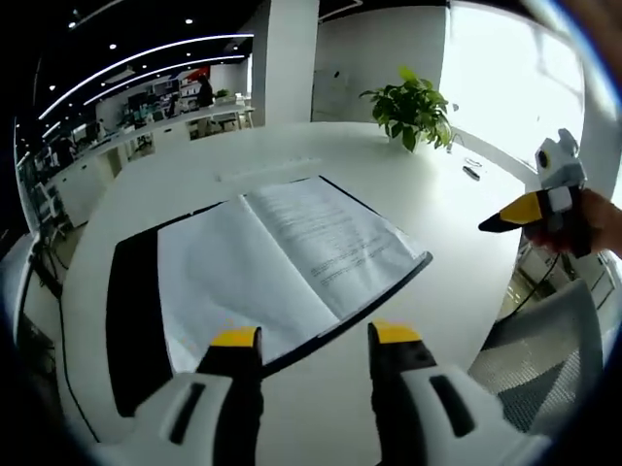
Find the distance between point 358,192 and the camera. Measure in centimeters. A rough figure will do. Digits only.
43
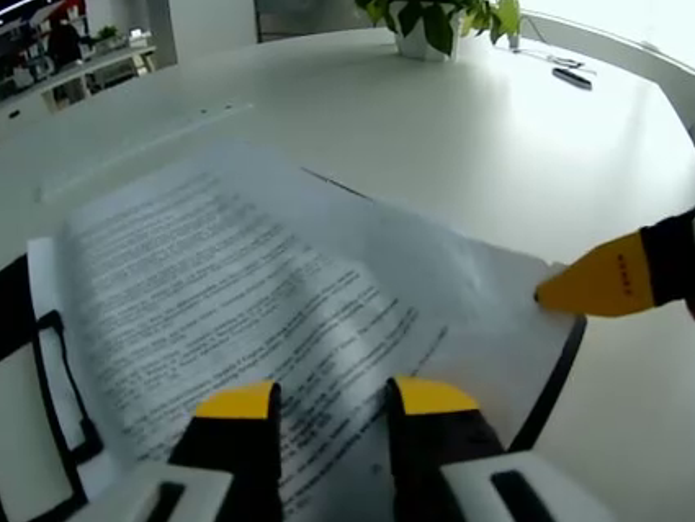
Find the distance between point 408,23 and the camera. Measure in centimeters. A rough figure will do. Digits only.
53
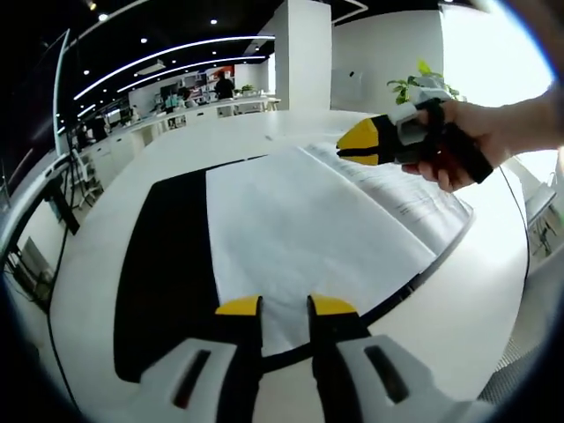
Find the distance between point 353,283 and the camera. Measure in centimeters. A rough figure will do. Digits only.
13
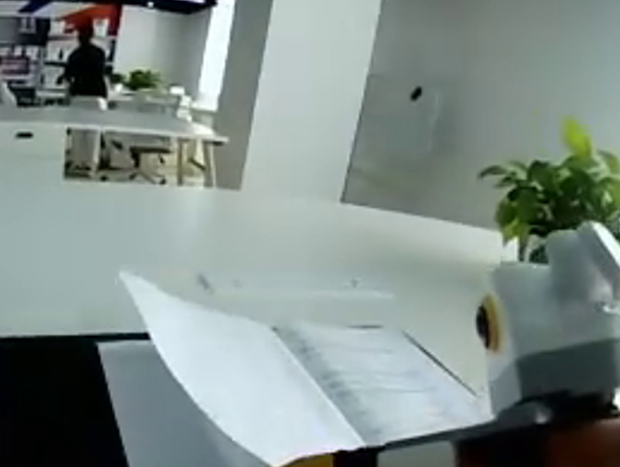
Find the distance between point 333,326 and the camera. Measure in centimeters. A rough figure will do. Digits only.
58
